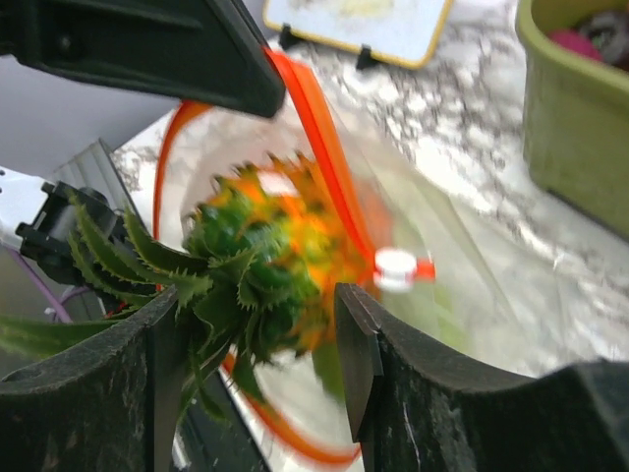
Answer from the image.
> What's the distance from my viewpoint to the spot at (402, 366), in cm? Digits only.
7.8
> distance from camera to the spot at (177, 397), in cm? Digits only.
12.5
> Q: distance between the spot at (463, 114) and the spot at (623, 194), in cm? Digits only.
20.9
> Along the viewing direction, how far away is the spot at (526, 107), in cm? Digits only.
36.6
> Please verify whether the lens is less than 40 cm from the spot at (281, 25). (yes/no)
no
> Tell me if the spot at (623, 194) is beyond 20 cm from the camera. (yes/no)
yes
